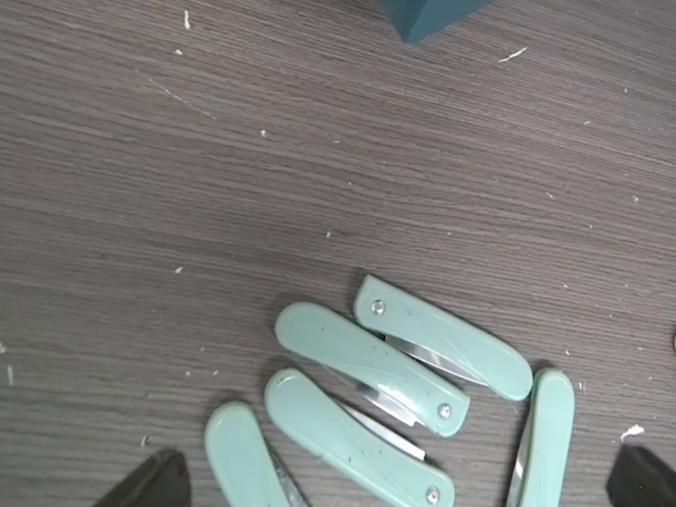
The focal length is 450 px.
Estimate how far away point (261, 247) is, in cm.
21.3
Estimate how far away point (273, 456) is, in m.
0.191
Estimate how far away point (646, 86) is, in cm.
30.9
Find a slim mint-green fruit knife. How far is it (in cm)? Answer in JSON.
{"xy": [374, 455], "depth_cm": 19.8}
